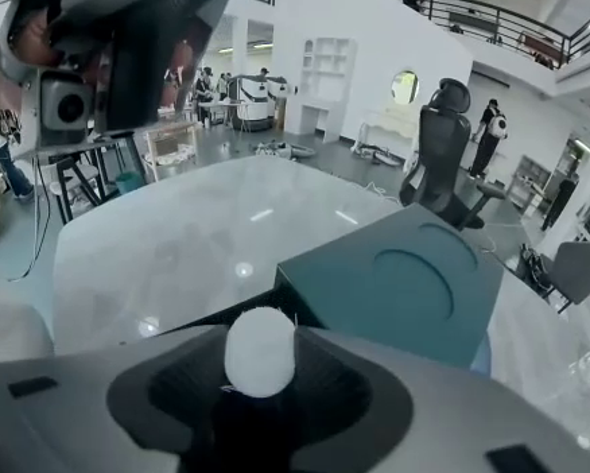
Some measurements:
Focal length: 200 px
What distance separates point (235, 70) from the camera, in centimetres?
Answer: 349.3 cm
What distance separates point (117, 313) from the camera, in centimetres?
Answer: 19.2 cm
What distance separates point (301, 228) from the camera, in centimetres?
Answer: 36.5 cm
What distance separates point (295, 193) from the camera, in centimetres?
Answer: 45.3 cm
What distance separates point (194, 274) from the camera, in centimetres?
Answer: 26.0 cm
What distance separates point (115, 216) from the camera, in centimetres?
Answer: 32.1 cm
